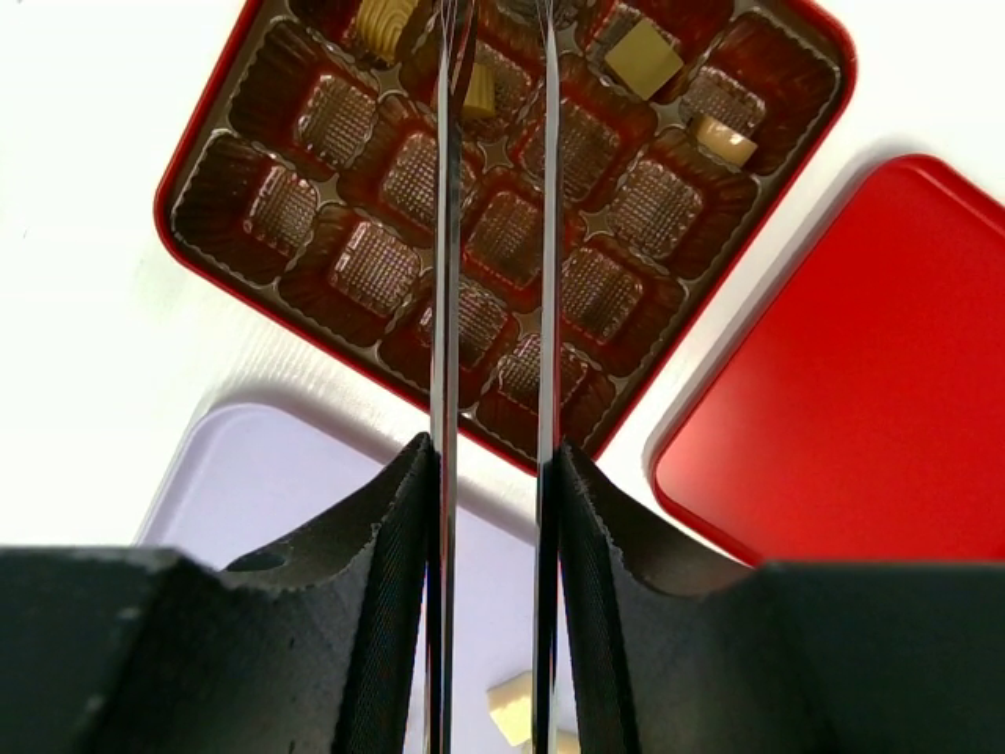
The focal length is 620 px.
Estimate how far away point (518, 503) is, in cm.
29.2
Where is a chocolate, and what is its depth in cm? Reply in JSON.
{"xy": [476, 88], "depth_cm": 23.5}
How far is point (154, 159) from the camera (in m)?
0.260
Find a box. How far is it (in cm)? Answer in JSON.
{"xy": [259, 204], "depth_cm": 25.7}
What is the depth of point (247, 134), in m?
0.219
